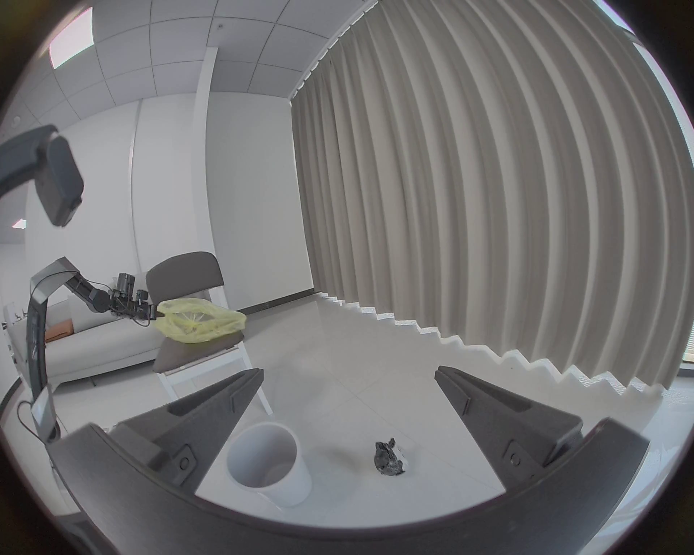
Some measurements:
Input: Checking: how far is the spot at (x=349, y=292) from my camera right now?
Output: Approx. 1.99 m.
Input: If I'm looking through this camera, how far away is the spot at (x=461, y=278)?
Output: Approx. 0.99 m.
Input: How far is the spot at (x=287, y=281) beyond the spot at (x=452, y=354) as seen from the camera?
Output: Approx. 1.43 m.
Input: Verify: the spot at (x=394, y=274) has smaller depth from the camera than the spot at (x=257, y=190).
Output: Yep.
